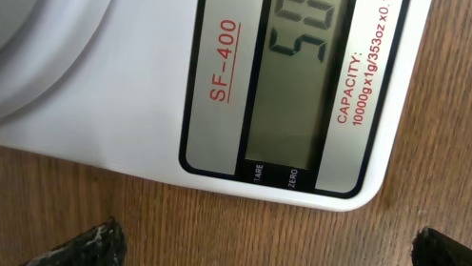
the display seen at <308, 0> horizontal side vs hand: right
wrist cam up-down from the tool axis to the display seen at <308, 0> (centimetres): up by 6.8
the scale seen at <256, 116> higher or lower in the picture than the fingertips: higher
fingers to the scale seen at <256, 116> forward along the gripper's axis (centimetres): 1.2
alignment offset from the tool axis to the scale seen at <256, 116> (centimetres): left by 0.4; up by 3.7
